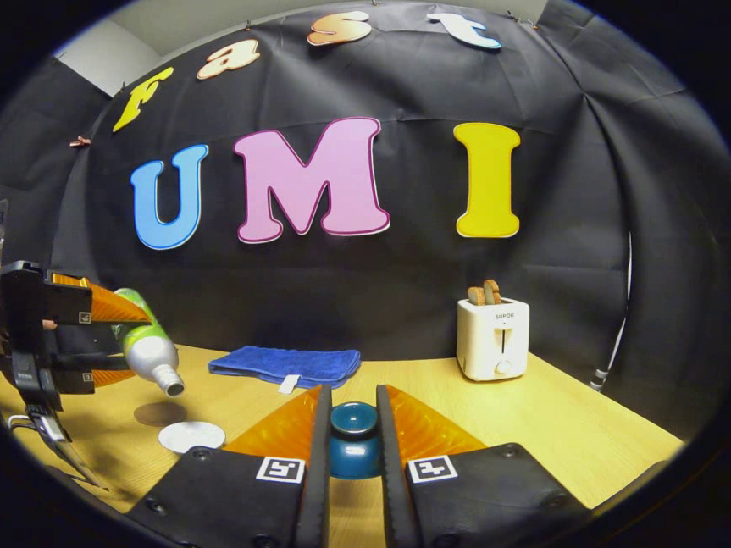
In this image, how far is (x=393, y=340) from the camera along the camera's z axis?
697 mm

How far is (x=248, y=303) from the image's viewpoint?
715mm

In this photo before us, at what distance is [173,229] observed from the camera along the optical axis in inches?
26.74

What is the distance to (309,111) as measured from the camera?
610 mm

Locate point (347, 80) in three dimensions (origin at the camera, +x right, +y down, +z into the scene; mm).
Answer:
(-42, -623, 587)

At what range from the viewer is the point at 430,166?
585 mm

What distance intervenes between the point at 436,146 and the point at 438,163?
53 millimetres

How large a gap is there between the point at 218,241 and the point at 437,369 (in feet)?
2.275

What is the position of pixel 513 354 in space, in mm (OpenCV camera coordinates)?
(281, 172, 441)

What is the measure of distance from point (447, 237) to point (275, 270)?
44.3cm

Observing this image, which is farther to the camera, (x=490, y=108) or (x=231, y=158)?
(x=231, y=158)

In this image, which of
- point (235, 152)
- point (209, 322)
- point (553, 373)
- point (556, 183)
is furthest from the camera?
point (209, 322)

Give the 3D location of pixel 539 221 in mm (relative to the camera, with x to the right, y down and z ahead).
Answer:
(419, -140, 546)

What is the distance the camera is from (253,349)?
0.745 metres

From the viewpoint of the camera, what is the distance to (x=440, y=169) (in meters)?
0.582

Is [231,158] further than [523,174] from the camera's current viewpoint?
Yes

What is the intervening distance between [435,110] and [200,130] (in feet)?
2.340

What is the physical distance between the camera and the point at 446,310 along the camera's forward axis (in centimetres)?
66.6

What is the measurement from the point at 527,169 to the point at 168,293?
1.116m

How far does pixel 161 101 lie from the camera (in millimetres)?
632

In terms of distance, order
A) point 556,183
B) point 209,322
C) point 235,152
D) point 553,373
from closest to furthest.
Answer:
point 553,373, point 556,183, point 235,152, point 209,322

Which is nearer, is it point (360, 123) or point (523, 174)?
point (523, 174)

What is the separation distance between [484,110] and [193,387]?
1.045 m
